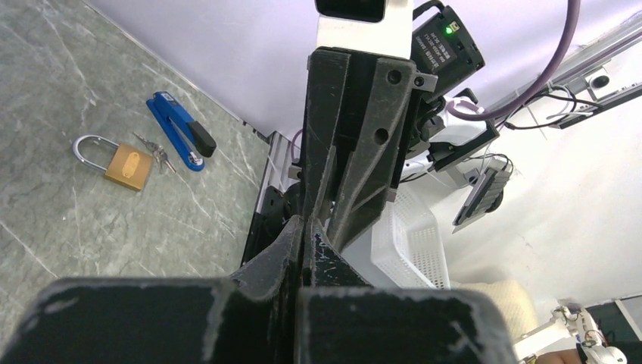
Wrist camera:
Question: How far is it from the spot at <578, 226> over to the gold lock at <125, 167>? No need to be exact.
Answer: 173 centimetres

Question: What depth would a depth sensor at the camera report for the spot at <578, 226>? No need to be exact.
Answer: 143 centimetres

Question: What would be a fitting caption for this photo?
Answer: A robot gripper's view of a padlock, keys and a blue stapler on a grey marbled surface, with robotic equipment nearby.

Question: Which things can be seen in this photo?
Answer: In view are a brass padlock, some small keys, a blue and black stapler, a grey marbled surface, black gripper parts, a white plastic basket, cables and other robotic equipment.

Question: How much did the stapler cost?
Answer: The photo can't show what the stapler cost, so I can't tell.

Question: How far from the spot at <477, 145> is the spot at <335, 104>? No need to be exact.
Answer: 40 centimetres

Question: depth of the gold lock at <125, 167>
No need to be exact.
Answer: 47 centimetres

